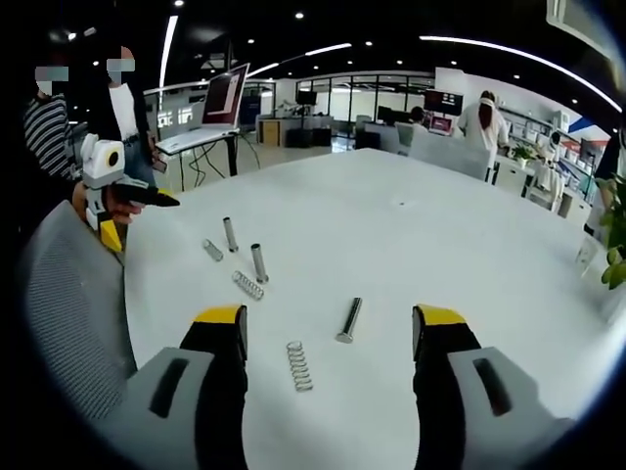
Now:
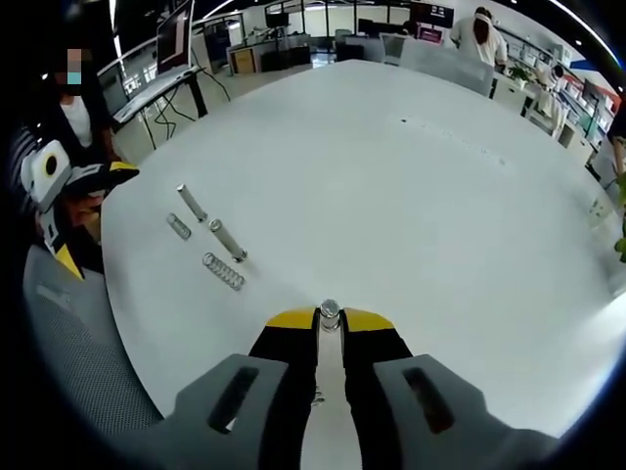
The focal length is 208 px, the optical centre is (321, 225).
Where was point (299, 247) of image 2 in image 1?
[311, 281]
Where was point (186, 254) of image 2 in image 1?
[214, 272]
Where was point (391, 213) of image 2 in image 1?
[384, 268]
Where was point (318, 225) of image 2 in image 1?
[327, 269]
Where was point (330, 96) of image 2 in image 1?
[346, 179]
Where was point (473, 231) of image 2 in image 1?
[451, 283]
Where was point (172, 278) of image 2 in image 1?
[199, 285]
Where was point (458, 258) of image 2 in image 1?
[435, 300]
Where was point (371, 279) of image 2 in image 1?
[363, 307]
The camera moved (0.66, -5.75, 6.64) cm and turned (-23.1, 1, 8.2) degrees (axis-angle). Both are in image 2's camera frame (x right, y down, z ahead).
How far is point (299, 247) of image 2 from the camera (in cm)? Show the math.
Same point in image 1: (311, 281)
Lens distortion: small
Without the rotation = (311, 281) rotated by (23.1, -1, -8.2) degrees = (310, 197)
Parallax in y = 197 - 247 = -50 px
Pixels from centre = 197 - 225 = -28 px
Depth = (focal length * move down - pixels from centre * move ahead) / parallax = (208 * (-5.75) - (-28) * 6.64) / (-50) = (-1196 - (-185.92)) / (-50) = -1010.08 / (-50) = 20.2 cm
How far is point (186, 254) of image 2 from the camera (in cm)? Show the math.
Same point in image 1: (214, 272)
Lens distortion: too large to triangulate
Depth by eye: about 21.1 cm
